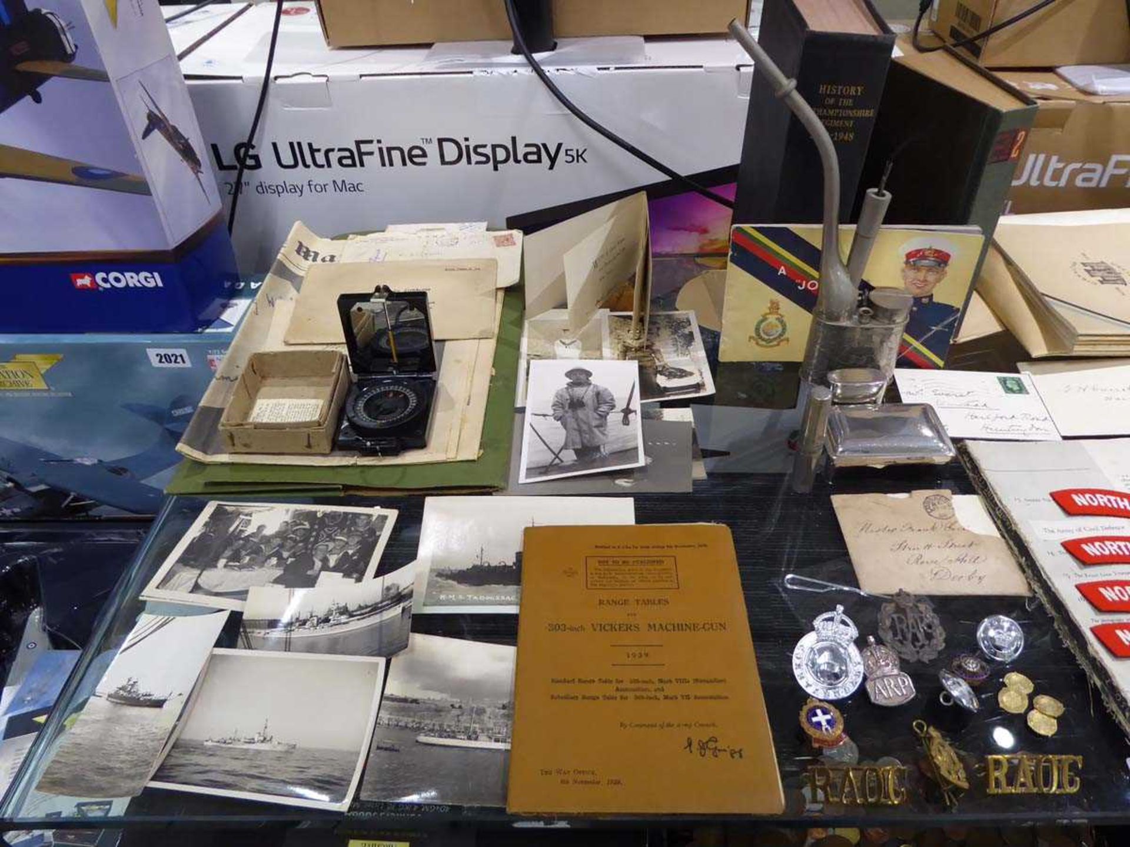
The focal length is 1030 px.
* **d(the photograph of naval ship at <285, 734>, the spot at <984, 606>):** 363 millimetres.
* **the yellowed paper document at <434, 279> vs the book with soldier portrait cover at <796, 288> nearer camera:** The book with soldier portrait cover.
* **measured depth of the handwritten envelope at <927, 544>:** 568 millimetres.
